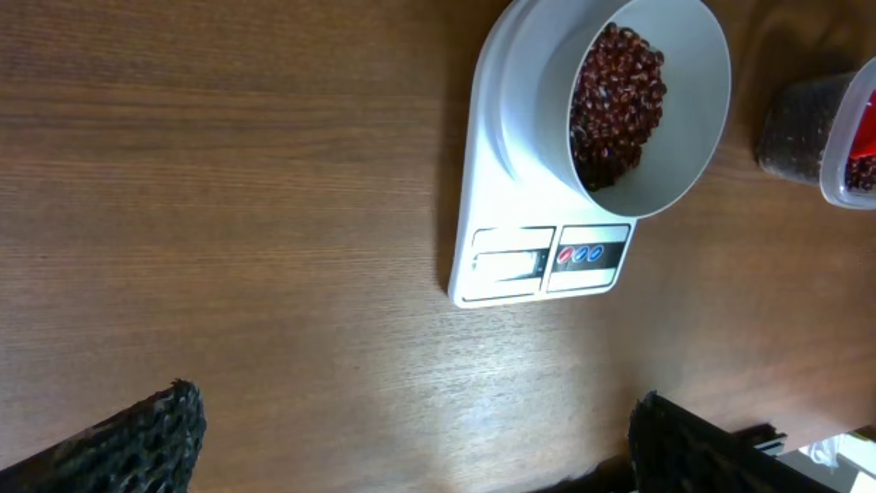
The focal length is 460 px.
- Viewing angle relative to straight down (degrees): 30
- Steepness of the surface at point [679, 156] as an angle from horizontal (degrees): 72
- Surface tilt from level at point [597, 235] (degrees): 7
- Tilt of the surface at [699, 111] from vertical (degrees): 18
